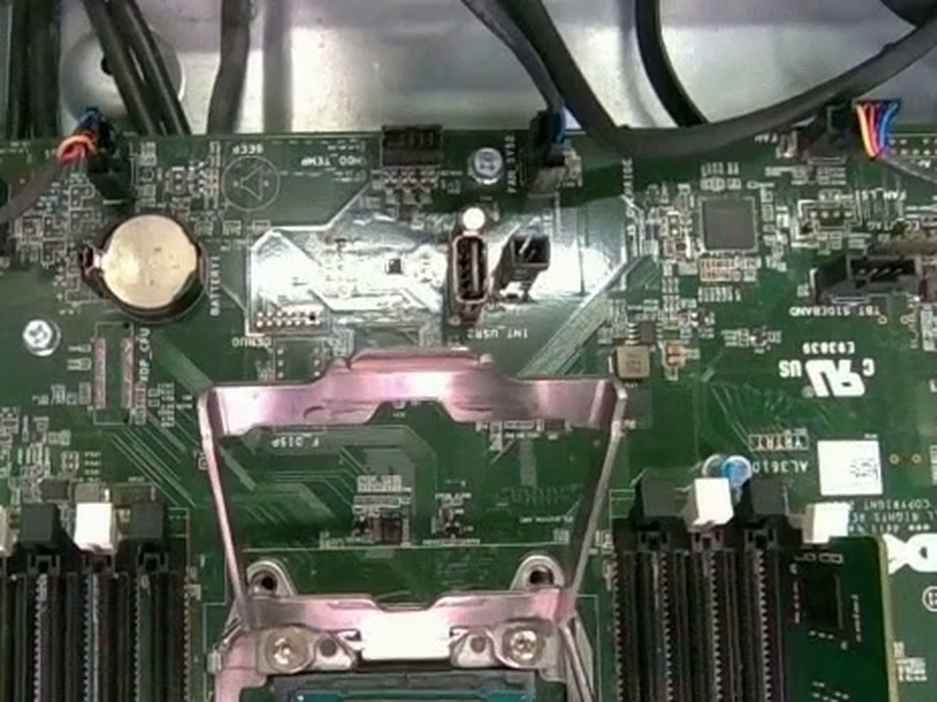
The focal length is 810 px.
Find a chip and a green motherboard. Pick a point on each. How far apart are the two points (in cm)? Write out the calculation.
Chip: pixel (727, 219), depth ≈ 17.1 cm
Green motherboard: pixel (796, 306), depth ≈ 17.0 cm
Difference across the image ≈ 2.4 cm
Depth difference = 17.1 - 17.0 = 0.1 cm
Straight-line distance = sqrt(difference across the image^2 + depth difference^2) = sqrt(2.4^2 + 0.1^2) = 2.4 cm
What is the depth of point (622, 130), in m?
0.157
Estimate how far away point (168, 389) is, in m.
0.167
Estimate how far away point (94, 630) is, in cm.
16.0
